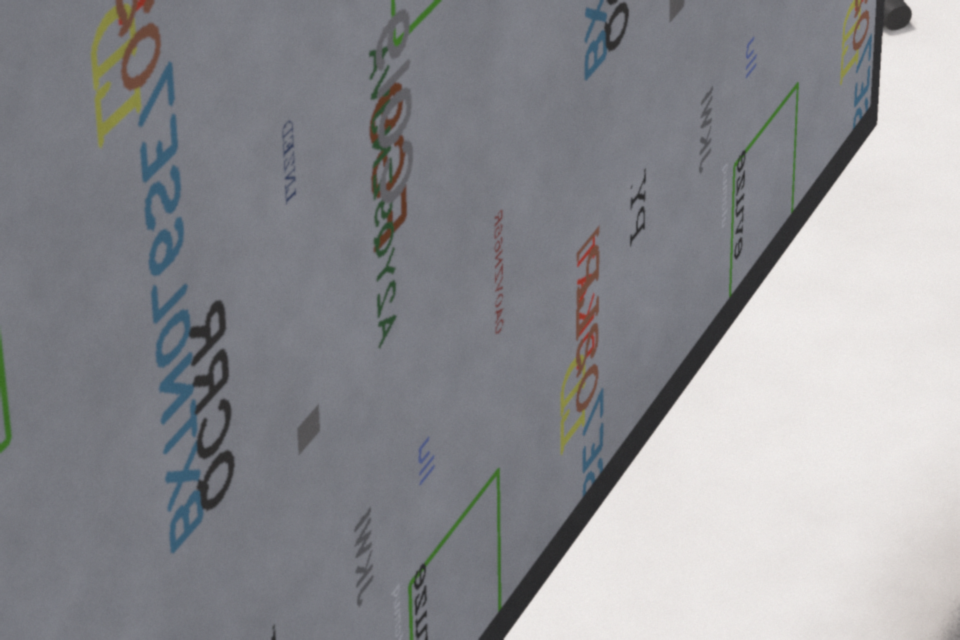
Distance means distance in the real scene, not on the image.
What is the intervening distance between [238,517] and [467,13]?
0.115 meters

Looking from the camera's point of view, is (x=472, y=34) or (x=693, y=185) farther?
(x=693, y=185)

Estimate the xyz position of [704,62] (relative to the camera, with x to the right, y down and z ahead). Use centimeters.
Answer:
(5.3, -6.1, 84.2)

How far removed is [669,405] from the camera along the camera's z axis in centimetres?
88.0

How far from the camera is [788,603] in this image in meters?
1.028

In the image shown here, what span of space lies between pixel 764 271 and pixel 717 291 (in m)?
0.038

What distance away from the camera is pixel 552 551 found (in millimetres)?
825

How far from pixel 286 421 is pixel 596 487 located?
0.188 meters

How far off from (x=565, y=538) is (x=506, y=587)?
35mm

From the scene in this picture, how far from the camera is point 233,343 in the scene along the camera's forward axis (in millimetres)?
638

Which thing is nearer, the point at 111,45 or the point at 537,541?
the point at 111,45

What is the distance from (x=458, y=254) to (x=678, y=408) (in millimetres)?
390

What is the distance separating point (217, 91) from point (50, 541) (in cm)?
8.2

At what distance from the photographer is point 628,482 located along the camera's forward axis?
107.8cm

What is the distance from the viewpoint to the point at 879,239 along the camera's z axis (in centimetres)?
118.9

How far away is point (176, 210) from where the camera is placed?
0.604 metres

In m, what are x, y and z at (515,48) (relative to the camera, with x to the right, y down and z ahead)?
(0.007, -0.056, 0.730)

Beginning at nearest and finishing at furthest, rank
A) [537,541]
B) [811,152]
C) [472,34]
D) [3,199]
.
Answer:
[3,199], [472,34], [537,541], [811,152]

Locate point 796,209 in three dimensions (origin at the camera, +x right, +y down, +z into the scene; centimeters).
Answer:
(8.4, -2.9, 94.1)

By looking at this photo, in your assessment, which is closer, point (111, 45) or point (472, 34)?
point (111, 45)

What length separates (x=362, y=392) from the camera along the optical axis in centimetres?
69.7

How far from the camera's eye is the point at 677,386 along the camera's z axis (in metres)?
0.882

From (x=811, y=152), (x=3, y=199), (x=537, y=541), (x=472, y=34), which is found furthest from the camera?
(x=811, y=152)
